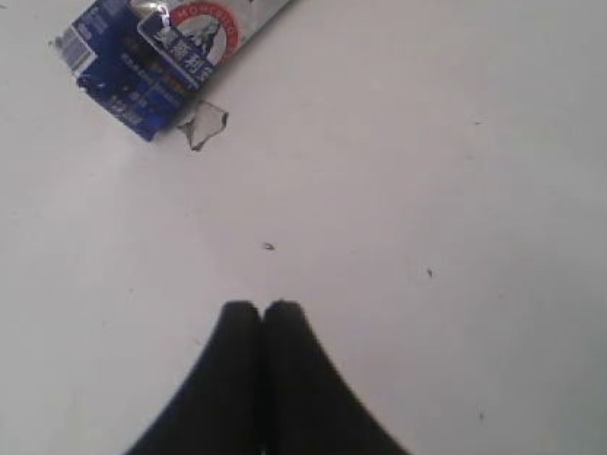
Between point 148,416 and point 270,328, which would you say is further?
point 148,416

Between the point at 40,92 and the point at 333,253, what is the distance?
19.5 centimetres

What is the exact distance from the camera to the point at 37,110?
33.9 cm

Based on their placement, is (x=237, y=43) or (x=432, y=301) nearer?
(x=432, y=301)

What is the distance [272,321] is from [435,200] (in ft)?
0.40

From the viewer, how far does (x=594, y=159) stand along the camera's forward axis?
0.20 meters

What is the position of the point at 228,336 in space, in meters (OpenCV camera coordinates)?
(-0.011, 0.015, 0.103)

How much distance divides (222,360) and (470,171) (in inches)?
5.64

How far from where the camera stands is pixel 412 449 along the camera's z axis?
194 mm

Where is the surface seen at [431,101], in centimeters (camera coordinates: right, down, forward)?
(4.2, -4.2, 23.8)

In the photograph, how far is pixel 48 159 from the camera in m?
0.32

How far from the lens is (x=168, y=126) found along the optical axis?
0.29 meters

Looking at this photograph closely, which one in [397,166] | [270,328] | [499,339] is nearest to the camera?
[270,328]

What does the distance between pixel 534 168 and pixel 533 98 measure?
0.96 inches

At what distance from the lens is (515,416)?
186mm

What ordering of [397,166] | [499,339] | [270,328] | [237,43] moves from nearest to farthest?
[270,328]
[499,339]
[397,166]
[237,43]

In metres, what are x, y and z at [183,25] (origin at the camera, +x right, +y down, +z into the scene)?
(-0.044, -0.075, 0.258)

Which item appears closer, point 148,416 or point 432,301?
point 432,301

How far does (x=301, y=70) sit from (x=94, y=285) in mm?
115

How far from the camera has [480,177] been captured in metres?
0.22

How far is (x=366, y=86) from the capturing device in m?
0.25

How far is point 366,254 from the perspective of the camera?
225 millimetres

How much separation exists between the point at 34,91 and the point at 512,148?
0.24m
